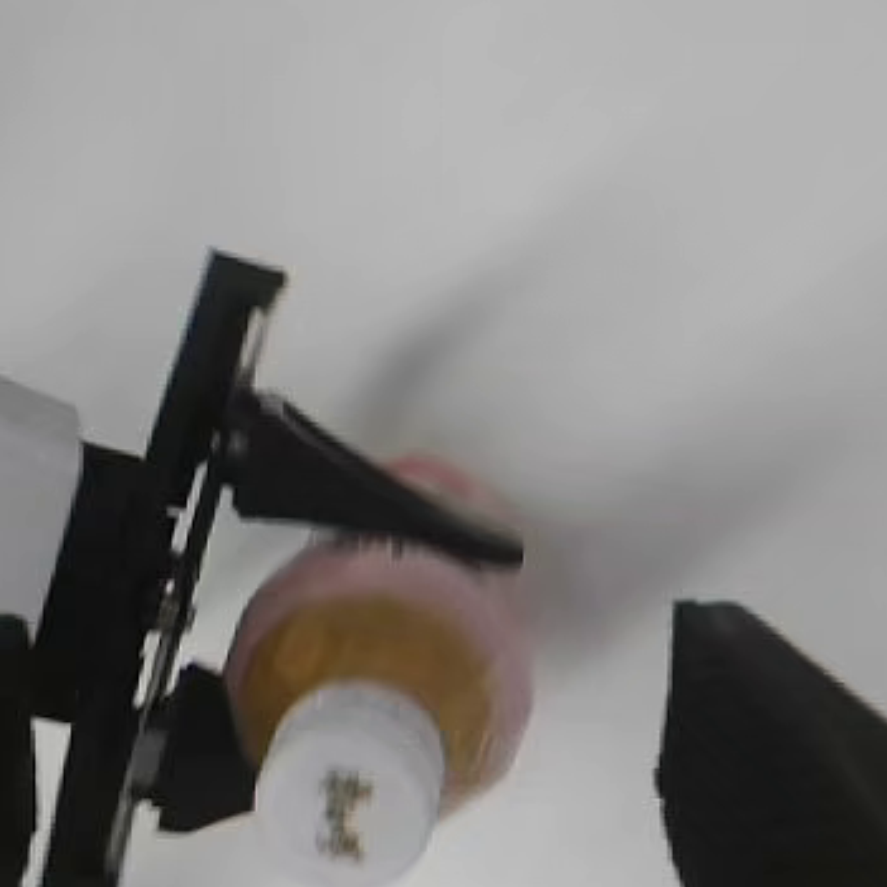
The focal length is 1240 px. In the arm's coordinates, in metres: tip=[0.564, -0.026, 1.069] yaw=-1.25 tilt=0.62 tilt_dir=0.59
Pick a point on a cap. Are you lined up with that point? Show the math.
Cap: at (349, 789)
Spot straight below the gripper: (472, 675)
Gap right in the image: about -0.018 m
Gap up in the image: about -0.018 m
Image right, in the arm's axes = (cos(yaw), sin(yaw)) = (cos(-1.25), sin(-1.25)) = (0.315, -0.949)
Image up, in the arm's axes = (-sin(yaw), cos(yaw)) = (0.949, 0.315)
Move = gap right * image right + gap up * image up = -0.018 * (0.315, -0.949) + (-0.018) * (0.949, 0.315) = (-0.023, 0.011) m
Goal = tip + move = (0.564, -0.026) + (-0.023, 0.011) = (0.541, -0.015) m
Distance to move = sqrt((-0.023)^2 + 0.011^2) = 0.025 m
Lined up (within 0.02 m)? 0.025 >= 0.02, so no
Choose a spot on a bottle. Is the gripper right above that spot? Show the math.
Bottle: at (398, 640)
Spot straight below the gripper: (472, 675)
Gap right in the image: about -0.015 m
Gap up in the image: about 0.008 m
Image right, in the arm's axes = (cos(yaw), sin(yaw)) = (cos(-1.25), sin(-1.25)) = (0.315, -0.949)
Image up, in the arm's axes = (-sin(yaw), cos(yaw)) = (0.949, 0.315)
Move = gap right * image right + gap up * image up = -0.015 * (0.315, -0.949) + 0.008 * (0.949, 0.315) = (0.003, 0.017) m
Goal = tip + move = (0.564, -0.026) + (0.003, 0.017) = (0.567, -0.009) m
Distance to move = sqrt(0.003^2 + 0.017^2) = 0.017 m
Lined up (within 0.02 m)? 0.017 < 0.02, so yes
